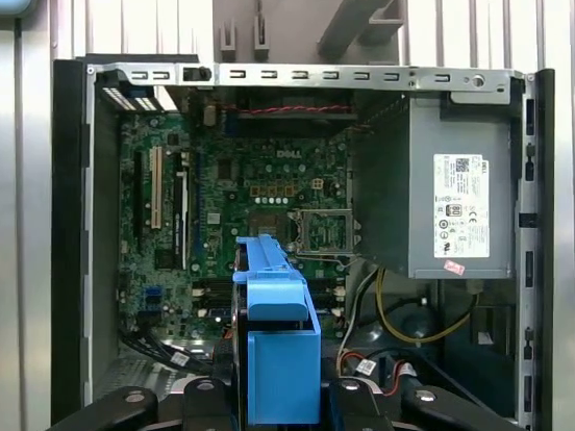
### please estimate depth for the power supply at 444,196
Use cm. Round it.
31 cm

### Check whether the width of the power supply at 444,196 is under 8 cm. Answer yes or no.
No

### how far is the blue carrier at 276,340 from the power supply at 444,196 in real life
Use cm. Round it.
24 cm

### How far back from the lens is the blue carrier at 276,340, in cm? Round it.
12 cm

